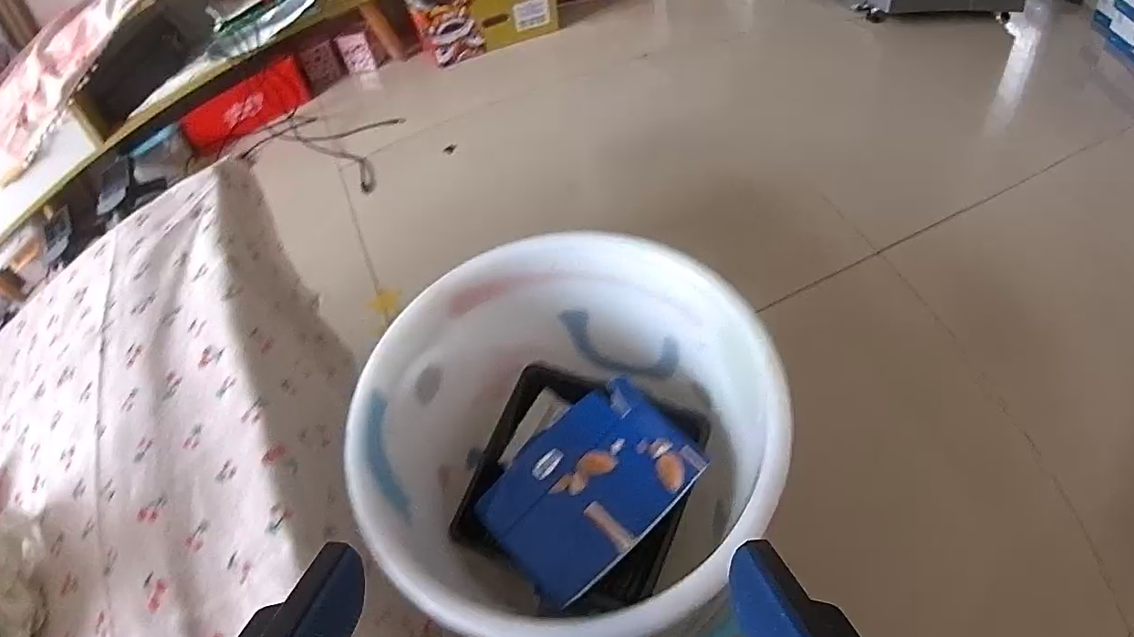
A grasp on the blue biscuit box at pixel (592, 481) requires a jaw opening of about 10.3 centimeters.
The picture puts the white bin at a depth of 29.8 centimeters.
